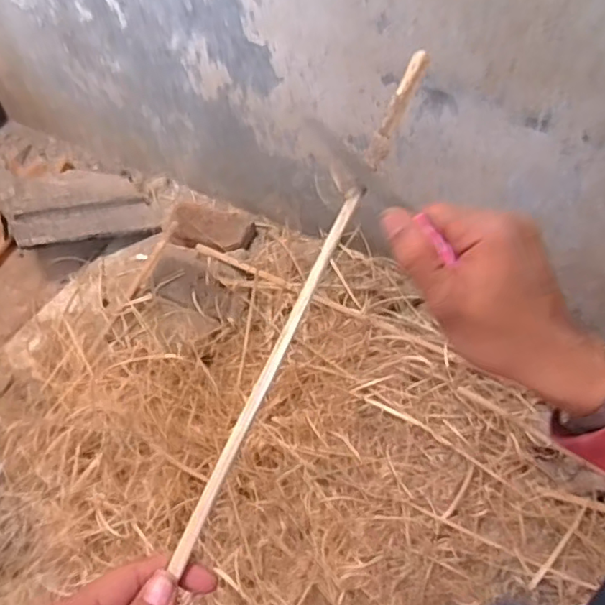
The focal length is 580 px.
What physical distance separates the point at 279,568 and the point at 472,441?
358 millimetres

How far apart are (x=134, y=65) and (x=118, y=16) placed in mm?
95

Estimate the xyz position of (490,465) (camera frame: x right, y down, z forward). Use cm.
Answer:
(29.1, 25.2, 89.7)

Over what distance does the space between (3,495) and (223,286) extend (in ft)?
1.594

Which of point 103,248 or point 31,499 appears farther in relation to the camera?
point 103,248

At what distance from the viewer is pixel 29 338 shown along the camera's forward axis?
1.087 meters

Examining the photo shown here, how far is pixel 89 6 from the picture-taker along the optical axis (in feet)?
3.499

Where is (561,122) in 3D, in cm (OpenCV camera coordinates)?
(34.9, -24.2, 77.9)

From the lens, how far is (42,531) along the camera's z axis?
85.2 cm

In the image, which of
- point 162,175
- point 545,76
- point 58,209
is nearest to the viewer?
point 545,76

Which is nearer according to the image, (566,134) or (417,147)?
(566,134)

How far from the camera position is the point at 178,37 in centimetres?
101.9

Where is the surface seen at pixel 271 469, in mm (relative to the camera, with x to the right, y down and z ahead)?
(-47, 251, 870)

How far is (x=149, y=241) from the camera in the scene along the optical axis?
122.3cm

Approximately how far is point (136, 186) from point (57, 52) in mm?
312

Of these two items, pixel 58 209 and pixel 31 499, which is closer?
pixel 31 499

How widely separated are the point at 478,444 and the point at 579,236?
36.0 centimetres

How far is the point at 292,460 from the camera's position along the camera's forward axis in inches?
34.47

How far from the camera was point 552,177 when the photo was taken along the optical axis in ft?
2.767

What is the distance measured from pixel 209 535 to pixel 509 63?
764mm

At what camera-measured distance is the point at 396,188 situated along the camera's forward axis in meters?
1.027

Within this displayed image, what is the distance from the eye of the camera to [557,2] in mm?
675

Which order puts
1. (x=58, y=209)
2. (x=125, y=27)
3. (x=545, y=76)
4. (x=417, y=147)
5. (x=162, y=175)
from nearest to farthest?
1. (x=545, y=76)
2. (x=417, y=147)
3. (x=125, y=27)
4. (x=58, y=209)
5. (x=162, y=175)
